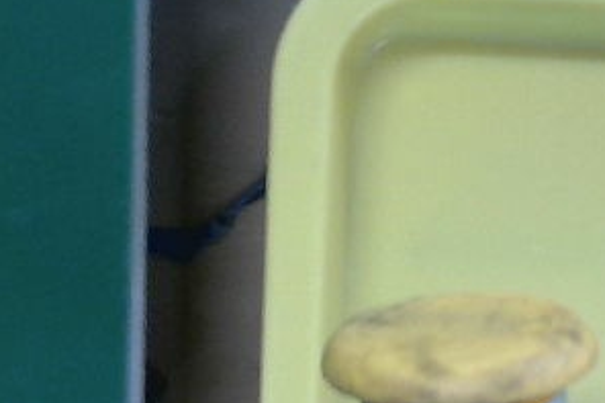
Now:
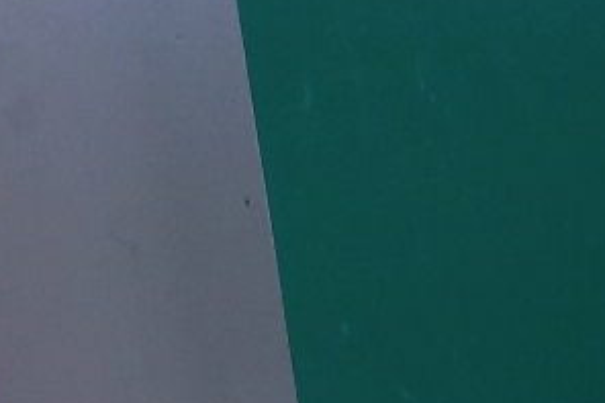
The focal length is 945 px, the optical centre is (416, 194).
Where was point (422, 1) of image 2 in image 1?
out of view
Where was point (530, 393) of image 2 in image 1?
out of view
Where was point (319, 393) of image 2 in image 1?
out of view
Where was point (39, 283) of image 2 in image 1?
out of view
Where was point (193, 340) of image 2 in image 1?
out of view
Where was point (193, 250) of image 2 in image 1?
out of view
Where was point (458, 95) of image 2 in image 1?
out of view
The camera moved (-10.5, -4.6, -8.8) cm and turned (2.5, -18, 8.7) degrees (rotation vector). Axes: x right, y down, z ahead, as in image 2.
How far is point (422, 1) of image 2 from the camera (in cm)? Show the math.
Same point in image 1: out of view, so can't triangulate
Depth: about 27.9 cm
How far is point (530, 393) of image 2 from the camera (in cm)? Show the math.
Same point in image 1: out of view, so can't triangulate
Depth: about 29.2 cm
